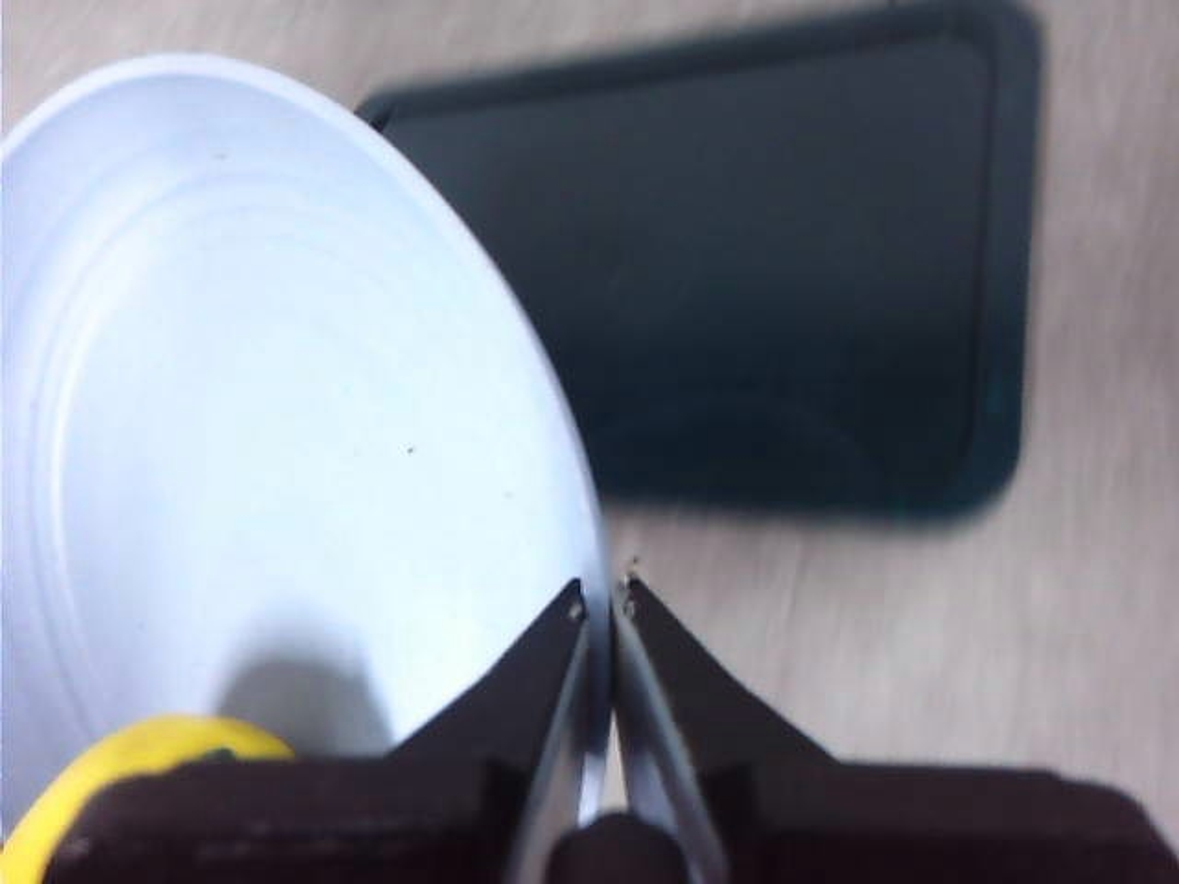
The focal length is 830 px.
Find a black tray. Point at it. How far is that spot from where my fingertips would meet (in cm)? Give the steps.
Where the fingertips would meet: pixel (610, 638), depth ~ 12.3 cm
Black tray: pixel (756, 238), depth ~ 27.8 cm
Ahead = object depth - fingertip depth = 27.8 - 12.3 = 15.5 cm
Right of the fingertips ~ 5.0 cm
Down from the fingertips ~ -9.7 cm
Total distance = sqrt(ahead**2 + right**2 + down**2) = sqrt(15.5**2 + 5.0**2 + (-9.7)**2) = 19.0 cm
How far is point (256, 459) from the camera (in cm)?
18.1
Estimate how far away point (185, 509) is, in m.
0.191
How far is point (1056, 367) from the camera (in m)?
0.239
